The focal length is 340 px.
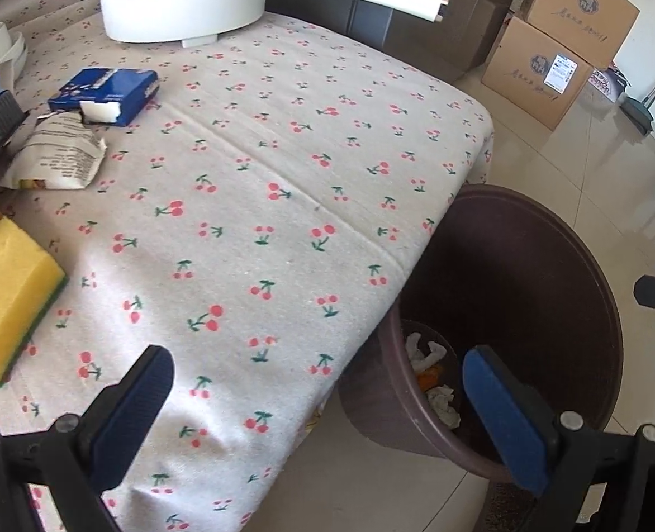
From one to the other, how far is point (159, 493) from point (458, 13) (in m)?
0.877

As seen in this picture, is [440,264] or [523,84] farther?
[523,84]

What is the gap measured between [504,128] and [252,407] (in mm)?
1042

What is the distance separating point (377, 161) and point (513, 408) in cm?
19.9

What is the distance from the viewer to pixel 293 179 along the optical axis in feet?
0.699

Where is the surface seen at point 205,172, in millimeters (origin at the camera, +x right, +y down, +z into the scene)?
(-79, -60, 207)

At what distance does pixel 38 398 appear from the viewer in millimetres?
127

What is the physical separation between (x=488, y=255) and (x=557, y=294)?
0.314 ft

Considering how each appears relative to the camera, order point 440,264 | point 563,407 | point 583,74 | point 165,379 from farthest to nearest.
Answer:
point 583,74, point 440,264, point 563,407, point 165,379

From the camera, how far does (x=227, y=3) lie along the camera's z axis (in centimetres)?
28.3

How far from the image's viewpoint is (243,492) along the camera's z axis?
14.2cm

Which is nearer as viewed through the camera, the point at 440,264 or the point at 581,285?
the point at 581,285

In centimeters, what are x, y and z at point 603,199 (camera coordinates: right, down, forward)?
(91.0, -20.5, 84.5)

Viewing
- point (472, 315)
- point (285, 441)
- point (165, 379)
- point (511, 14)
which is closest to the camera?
point (165, 379)

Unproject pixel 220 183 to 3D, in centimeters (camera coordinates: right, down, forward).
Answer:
(-6.7, -5.2, 20.4)

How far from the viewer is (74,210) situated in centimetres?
17.5

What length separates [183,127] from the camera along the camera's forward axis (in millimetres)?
228

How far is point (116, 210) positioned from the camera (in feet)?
0.593

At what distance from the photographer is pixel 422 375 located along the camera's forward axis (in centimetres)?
46.5

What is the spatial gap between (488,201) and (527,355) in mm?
215

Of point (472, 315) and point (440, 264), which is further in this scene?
point (472, 315)

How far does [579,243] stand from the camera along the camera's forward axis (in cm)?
28.4

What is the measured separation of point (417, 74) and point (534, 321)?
32.1 cm
